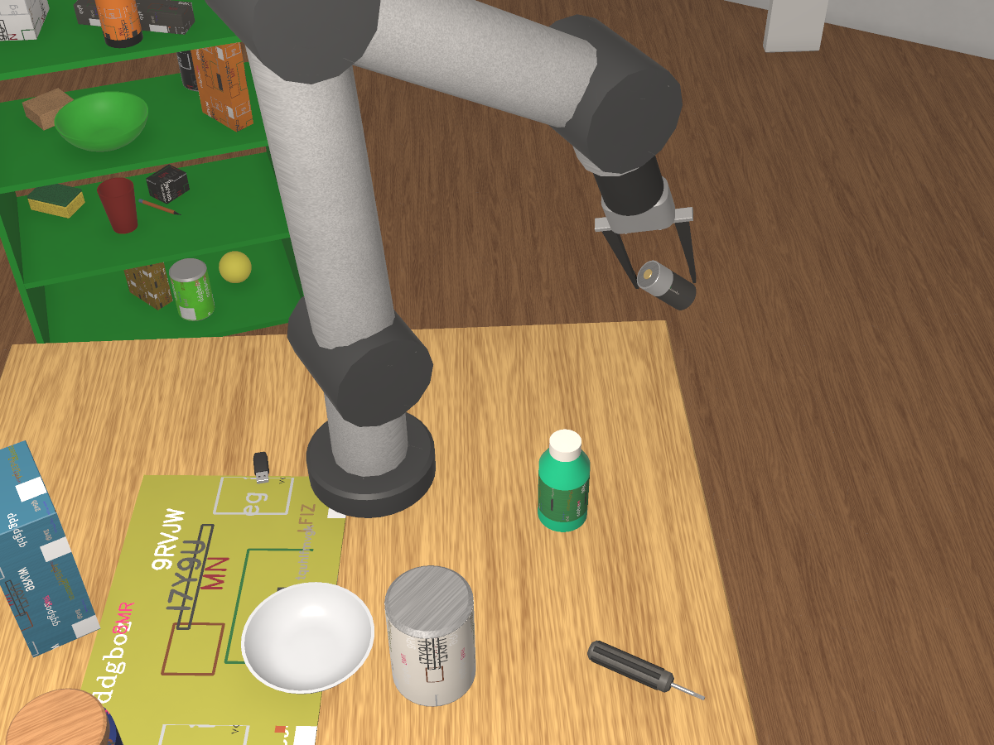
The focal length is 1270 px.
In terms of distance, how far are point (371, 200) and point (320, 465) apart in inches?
12.74

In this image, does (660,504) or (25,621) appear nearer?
(25,621)

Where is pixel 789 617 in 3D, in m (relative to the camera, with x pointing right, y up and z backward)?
(0.473, -0.396, -2.047)

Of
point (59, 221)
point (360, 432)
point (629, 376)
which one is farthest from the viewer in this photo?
point (59, 221)

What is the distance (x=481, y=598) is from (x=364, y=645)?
12.3 centimetres

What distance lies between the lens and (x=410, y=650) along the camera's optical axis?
3.427 ft

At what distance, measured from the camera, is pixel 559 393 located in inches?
54.44

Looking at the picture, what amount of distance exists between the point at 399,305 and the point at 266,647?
1534 mm

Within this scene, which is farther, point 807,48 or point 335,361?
point 807,48

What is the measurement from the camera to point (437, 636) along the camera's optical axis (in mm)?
1028

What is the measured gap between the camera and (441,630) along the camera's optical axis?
40.50 inches

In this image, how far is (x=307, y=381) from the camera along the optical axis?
1.400 meters

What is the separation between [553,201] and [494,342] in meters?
1.483

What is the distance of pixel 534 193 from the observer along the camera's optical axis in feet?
9.520

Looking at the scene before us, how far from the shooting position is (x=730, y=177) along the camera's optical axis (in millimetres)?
2941

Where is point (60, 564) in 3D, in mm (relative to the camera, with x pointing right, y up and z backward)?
(-374, -164, -1085)

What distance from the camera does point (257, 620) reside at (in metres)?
1.141
